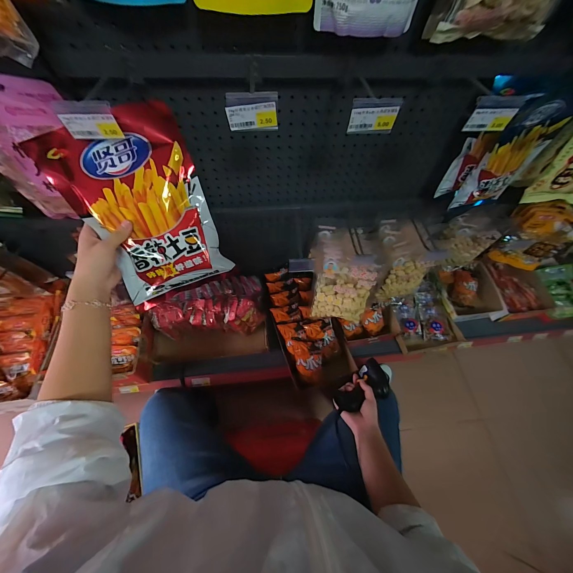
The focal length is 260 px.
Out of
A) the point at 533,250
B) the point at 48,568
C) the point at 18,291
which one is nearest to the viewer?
the point at 48,568

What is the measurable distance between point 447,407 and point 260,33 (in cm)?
136.4

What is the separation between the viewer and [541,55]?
0.467 meters

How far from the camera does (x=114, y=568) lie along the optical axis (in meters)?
0.177

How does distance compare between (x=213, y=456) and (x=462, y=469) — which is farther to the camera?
(x=462, y=469)

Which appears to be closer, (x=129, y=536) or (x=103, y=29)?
(x=129, y=536)

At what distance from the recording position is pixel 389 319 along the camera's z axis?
0.962 metres

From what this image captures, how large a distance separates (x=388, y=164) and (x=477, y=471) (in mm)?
1237

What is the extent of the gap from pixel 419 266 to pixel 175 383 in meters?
0.850

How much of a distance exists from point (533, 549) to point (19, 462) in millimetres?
1523

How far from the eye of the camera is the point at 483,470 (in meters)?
1.040

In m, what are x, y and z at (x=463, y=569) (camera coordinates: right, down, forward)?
(0.195, 0.312, 0.292)

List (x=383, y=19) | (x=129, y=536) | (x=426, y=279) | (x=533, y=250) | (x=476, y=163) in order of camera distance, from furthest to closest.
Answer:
(x=426, y=279) → (x=533, y=250) → (x=476, y=163) → (x=383, y=19) → (x=129, y=536)

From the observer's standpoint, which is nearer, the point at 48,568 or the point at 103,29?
the point at 48,568

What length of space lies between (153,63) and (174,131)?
16.0 cm

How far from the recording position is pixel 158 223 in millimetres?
386

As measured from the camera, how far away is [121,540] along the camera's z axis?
0.631 ft

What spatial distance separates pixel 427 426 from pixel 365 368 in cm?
88.1

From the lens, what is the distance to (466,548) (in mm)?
1124

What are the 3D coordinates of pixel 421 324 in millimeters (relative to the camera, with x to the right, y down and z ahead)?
(493, 140, 969)

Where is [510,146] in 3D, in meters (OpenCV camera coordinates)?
(0.437, -0.273, 0.515)

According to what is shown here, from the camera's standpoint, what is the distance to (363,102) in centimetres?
32.9

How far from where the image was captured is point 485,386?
1402mm
